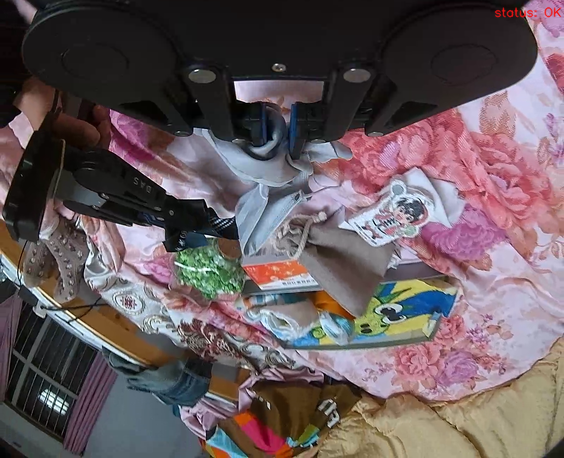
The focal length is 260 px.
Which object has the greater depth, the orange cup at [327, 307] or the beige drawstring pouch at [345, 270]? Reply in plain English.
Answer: In this photo, of the orange cup at [327, 307] and the beige drawstring pouch at [345, 270], the more distant one is the orange cup.
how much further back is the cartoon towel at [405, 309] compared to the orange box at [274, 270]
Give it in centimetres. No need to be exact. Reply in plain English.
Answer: Along the depth axis, the cartoon towel at [405, 309] lies beyond the orange box at [274, 270] by 7 cm.
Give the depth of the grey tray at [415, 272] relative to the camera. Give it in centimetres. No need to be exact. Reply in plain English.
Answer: Along the camera's viewing axis, the grey tray at [415, 272] is 34 cm out.
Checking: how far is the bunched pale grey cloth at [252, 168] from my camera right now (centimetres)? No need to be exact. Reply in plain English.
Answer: The camera is separated from the bunched pale grey cloth at [252, 168] by 13 cm.
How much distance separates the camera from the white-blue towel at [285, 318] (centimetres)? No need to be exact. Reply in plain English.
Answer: Looking through the camera, the white-blue towel at [285, 318] is about 37 cm away.
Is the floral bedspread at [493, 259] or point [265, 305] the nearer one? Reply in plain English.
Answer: In the comparison between the floral bedspread at [493, 259] and point [265, 305], the closer to the camera is the floral bedspread at [493, 259].
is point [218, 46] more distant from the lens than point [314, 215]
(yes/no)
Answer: no
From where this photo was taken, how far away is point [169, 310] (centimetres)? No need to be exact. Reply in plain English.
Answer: The distance between the lens and point [169, 310] is 51 cm.
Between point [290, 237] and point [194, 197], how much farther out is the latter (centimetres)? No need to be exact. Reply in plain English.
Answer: How much farther point [194, 197] is than point [290, 237] from the camera: 5 cm.
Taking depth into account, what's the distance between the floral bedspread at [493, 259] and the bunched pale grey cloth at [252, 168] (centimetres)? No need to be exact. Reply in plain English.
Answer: The Euclidean distance from the floral bedspread at [493, 259] to the bunched pale grey cloth at [252, 168] measures 37 cm.
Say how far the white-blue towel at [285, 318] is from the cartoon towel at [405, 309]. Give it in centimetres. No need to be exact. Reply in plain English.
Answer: The white-blue towel at [285, 318] and the cartoon towel at [405, 309] sit about 25 cm from each other.
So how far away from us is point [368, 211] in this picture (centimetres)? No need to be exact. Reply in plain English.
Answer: Point [368, 211] lies at roughly 27 cm from the camera.
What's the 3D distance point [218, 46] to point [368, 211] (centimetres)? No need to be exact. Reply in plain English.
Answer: The Euclidean distance from point [218, 46] to point [368, 211] measures 24 cm.
